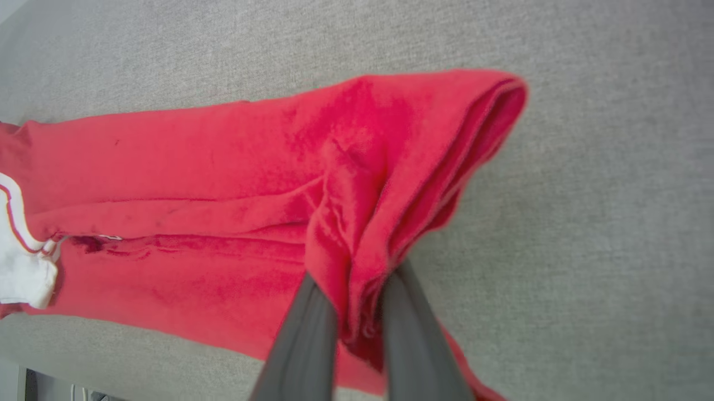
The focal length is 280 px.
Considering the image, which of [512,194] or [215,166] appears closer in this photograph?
[512,194]

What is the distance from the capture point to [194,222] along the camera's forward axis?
0.161 m

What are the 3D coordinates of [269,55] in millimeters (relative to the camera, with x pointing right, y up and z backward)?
(-52, 86, -164)

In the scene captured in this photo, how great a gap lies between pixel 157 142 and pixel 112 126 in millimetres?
55

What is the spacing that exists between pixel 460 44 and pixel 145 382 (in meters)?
0.302

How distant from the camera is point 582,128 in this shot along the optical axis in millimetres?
116

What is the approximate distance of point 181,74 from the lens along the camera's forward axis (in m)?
0.184

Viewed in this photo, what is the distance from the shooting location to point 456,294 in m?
0.128

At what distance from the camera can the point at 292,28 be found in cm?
16.2

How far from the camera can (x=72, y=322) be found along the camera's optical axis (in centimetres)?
21.3

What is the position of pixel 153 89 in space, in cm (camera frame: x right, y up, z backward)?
(-14.5, 7.7, -19.2)

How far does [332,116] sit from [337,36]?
0.054m

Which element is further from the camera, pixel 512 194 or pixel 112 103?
pixel 112 103

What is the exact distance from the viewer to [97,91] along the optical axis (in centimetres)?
21.5

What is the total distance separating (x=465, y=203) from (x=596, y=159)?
57 millimetres

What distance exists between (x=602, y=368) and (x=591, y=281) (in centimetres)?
3.9

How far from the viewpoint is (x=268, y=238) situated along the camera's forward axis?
151mm

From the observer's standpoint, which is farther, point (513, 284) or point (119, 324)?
point (119, 324)

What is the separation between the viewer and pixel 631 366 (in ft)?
0.354

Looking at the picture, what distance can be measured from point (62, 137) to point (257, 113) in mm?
196

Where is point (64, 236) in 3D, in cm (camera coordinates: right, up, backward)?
(-23.6, -3.2, -21.1)

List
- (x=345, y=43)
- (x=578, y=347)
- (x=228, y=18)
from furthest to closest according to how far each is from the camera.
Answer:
(x=228, y=18) > (x=345, y=43) > (x=578, y=347)

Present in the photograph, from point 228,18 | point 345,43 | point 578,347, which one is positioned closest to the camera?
point 578,347
